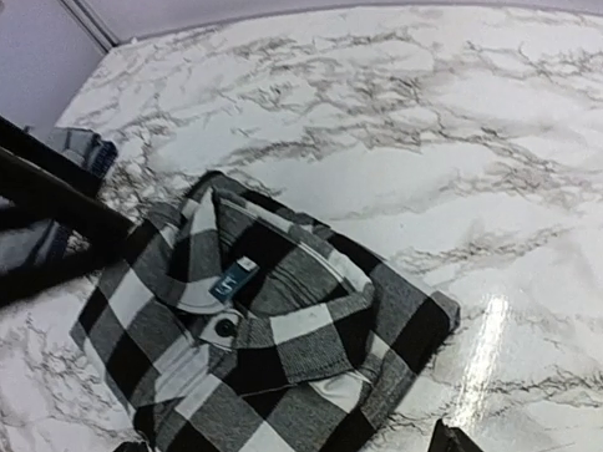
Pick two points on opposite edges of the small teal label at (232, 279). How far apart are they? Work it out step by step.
Actual span: about 3.5 cm
Edge pixels: (215, 297), (252, 260)
Apparent span = sqrt((252 - 215)^2 + (297 - 260)^2) = 52 px
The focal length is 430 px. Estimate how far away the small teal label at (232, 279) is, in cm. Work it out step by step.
Depth = focal length * actual span / apparent span = 430 * 3.5 / 52 = 28.9 cm
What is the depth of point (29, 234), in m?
0.433
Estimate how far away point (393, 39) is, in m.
0.408
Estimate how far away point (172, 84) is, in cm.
54.3
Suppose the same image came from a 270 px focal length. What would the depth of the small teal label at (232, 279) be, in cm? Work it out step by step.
Depth = focal length * actual span / apparent span = 270 * 3.5 / 52 = 18.2 cm
